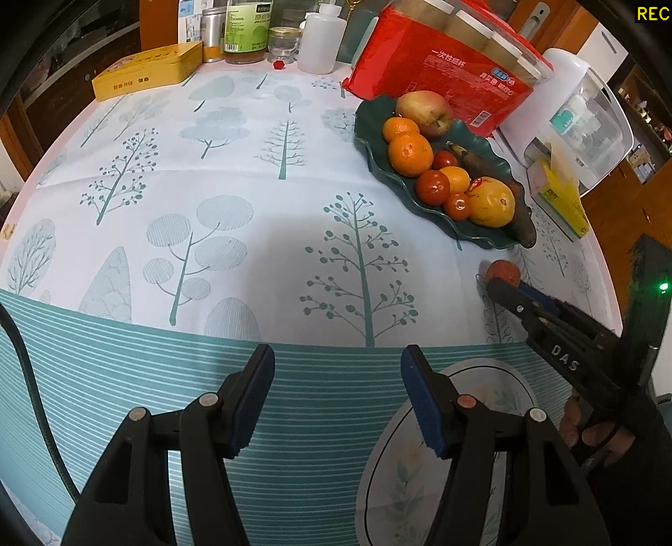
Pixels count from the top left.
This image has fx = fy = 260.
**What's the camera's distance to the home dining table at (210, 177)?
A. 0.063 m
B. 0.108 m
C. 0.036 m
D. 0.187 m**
D

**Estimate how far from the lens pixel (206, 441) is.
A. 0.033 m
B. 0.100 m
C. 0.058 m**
C

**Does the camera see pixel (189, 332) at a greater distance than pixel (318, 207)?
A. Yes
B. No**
B

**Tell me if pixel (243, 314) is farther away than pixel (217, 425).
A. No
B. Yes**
B

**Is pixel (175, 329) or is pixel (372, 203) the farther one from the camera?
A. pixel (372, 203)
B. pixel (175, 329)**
A

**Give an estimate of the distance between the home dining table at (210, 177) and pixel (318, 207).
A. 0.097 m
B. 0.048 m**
A

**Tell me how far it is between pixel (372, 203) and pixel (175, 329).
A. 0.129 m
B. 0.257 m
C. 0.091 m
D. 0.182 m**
D

